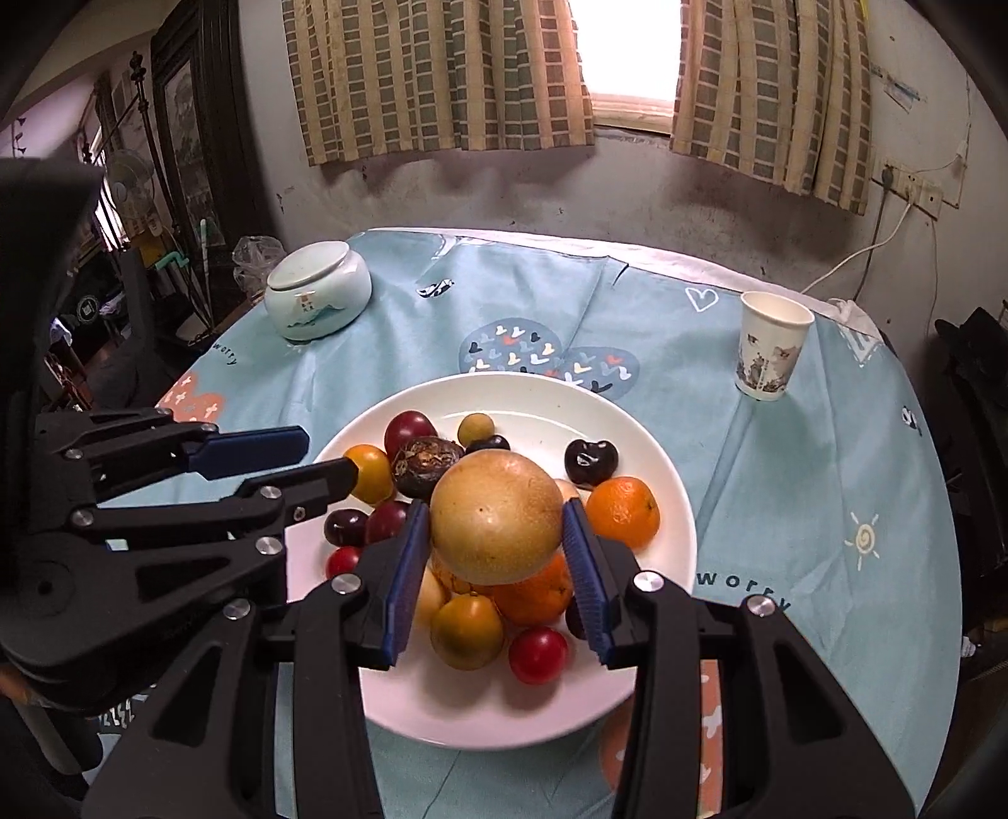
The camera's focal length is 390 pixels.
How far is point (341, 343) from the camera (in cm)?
40.4
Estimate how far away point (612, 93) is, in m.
0.65
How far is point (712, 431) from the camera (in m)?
0.28
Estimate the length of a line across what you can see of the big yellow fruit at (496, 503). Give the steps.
Actual size ≈ 4.3 cm
Edge pixels: (496, 449), (496, 584)
Size in pixels = 584 − 449 = 135 px
